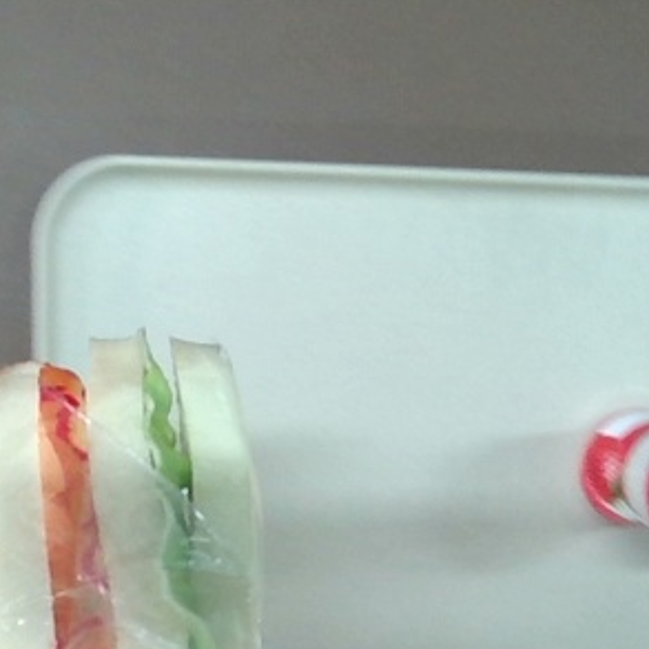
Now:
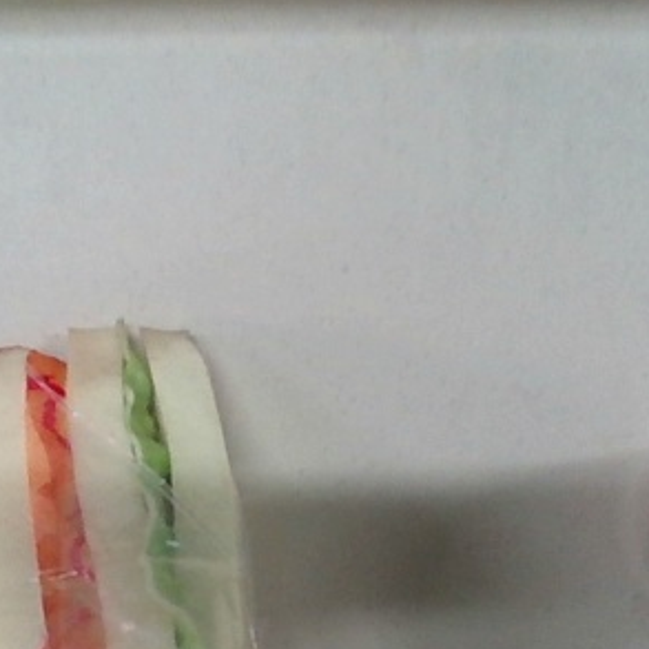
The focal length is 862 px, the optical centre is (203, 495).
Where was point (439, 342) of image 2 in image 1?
[469, 366]
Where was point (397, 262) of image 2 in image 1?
[449, 323]
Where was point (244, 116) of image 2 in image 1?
[373, 242]
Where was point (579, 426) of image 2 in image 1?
[541, 415]
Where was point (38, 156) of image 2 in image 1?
[263, 257]
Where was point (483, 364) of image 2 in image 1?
[492, 379]
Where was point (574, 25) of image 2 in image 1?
[548, 203]
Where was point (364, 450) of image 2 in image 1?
[426, 423]
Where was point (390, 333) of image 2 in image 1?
[444, 360]
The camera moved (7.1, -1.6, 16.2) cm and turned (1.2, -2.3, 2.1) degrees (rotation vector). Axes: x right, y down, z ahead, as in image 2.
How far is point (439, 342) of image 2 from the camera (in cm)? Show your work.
Match in image 1: (469, 366)
Lens distortion: small
With the camera's turn undone = (469, 366) rotated by (-1.2, 2.3, -2.1) degrees = (502, 372)
Parallax in x = 502 - 439 = 63 px
Pixels from centre = 502 - 203 = 299 px
Depth = (focal length · move right - pixels from centre · move ahead) / parallax = (862 · 7.1 - 299 · 16.2) / 63 = (6120.2 - 4843.8) / 63 = 1276.4 / 63 = 20.3 cm
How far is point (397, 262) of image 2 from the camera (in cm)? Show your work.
Match in image 1: (449, 323)
Lens distortion: small
With the camera's turn undone = (449, 323) rotated by (-1.2, 2.3, -2.1) degrees = (480, 330)
Parallax in x = 480 - 397 = 83 px
Pixels from centre = 480 - 203 = 277 px
Depth = (focal length · move right - pixels from centre · move ahead) / parallax = (862 · 7.1 - 277 · 16.2) / 83 = (6120.2 - 4487.4) / 83 = 1632.8 / 83 = 19.7 cm
